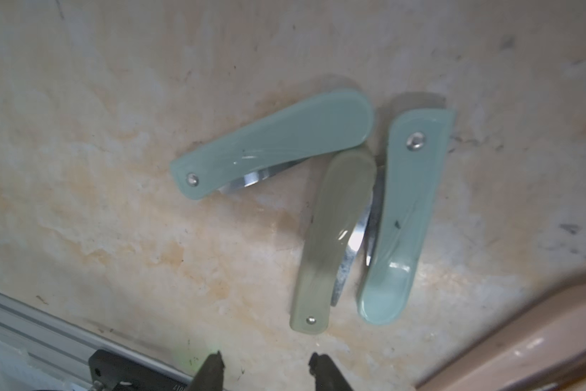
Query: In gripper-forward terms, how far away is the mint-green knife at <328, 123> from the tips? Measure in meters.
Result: 0.044 m
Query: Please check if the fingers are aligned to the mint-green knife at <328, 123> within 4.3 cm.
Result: no
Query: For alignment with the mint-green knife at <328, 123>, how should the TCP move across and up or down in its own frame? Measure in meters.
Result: right: 0.028 m, up: 0.078 m
